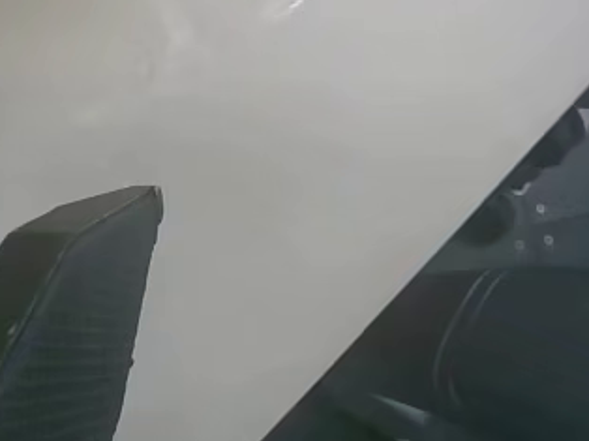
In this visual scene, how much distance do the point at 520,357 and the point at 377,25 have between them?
24.5 centimetres

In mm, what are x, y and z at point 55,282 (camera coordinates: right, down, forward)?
(-22, 6, 72)

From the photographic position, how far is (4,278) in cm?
7.3

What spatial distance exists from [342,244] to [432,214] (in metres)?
0.025

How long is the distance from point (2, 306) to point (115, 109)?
0.412ft

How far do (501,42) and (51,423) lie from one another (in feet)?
0.538

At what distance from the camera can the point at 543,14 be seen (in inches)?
7.89

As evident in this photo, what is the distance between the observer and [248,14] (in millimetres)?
195

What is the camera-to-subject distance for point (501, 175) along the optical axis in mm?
194

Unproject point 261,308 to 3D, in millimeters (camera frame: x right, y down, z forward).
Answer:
(-8, 21, 182)

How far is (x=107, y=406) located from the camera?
0.284ft

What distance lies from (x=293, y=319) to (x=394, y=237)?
0.033 m

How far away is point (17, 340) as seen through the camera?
0.066 m

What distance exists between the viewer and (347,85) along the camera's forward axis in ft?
0.633

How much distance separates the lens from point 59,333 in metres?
0.072

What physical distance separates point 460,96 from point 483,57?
14mm

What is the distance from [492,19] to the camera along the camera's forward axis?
0.199m

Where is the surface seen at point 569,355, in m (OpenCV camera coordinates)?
(0.135, 0.067, 0.359)
